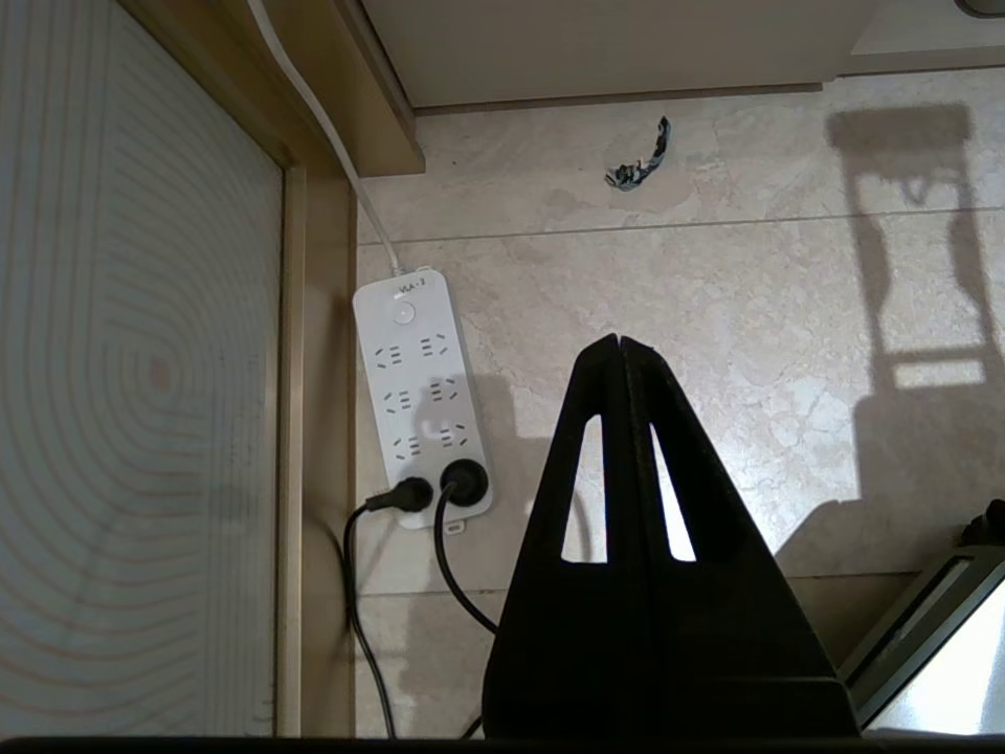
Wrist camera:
> need width of the white power strip @ (414, 352)
Report lengths in centimeters. No need to be exact.
about 9 cm
> What is the length of the white power strip @ (414, 352) at its widest or tallest, whichever is longer? Report lengths in centimeters. No need to be exact.
about 18 cm
> Quick one: depth of the white power strip @ (414, 352)? Report lengths in centimeters. No need to be exact.
about 59 cm
